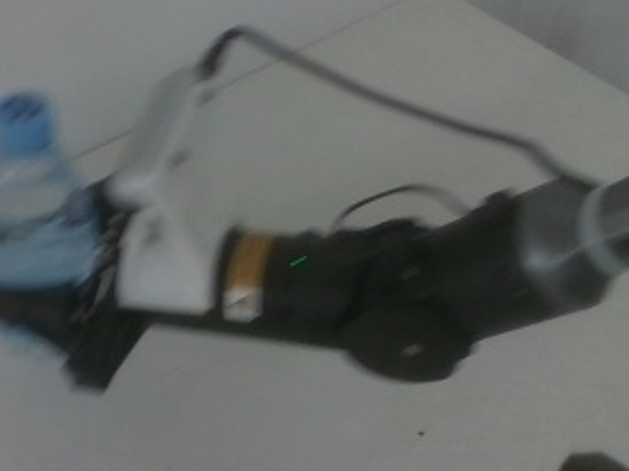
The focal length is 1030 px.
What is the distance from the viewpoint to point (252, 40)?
85.8cm

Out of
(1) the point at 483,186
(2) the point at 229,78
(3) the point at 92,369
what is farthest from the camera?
(2) the point at 229,78

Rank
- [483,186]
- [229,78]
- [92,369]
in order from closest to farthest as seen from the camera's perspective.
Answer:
[92,369]
[483,186]
[229,78]

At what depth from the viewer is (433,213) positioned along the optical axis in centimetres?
76.3

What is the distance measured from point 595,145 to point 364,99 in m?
0.180

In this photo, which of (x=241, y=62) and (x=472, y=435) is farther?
(x=241, y=62)

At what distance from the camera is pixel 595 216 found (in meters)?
0.429

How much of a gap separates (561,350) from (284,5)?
1.210 feet

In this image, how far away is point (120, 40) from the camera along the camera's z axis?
756mm

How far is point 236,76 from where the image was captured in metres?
0.868

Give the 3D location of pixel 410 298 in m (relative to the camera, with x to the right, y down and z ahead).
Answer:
(0.043, 0.029, 0.478)

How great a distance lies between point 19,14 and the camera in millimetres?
678

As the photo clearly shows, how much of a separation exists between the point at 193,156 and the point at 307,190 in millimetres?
260

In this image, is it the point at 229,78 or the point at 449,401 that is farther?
the point at 229,78

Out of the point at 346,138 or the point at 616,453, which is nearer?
the point at 616,453

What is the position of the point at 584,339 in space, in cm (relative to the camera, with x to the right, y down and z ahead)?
(17.1, 6.7, 68.5)

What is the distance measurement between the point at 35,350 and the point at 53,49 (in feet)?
0.705

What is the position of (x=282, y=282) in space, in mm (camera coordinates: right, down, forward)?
(-15, 23, 504)

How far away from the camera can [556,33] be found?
3.618ft

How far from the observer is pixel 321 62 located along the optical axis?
0.884 meters

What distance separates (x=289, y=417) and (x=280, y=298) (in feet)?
0.490

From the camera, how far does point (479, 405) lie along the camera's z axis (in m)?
0.643

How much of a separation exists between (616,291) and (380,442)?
0.677 ft
